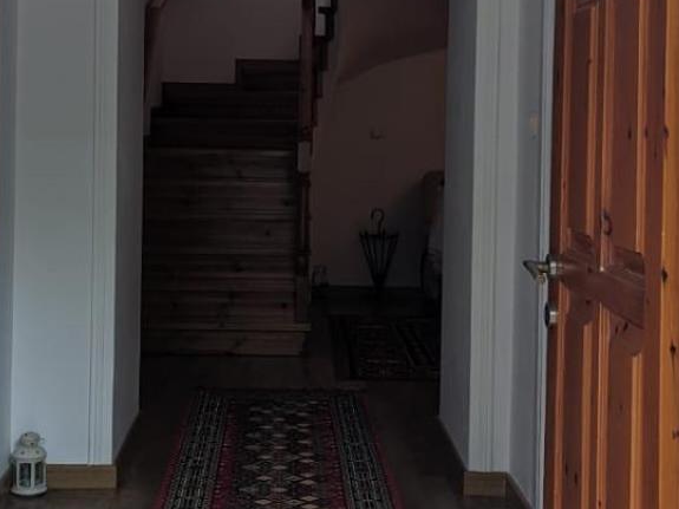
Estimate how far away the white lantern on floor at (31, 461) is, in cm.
510.2
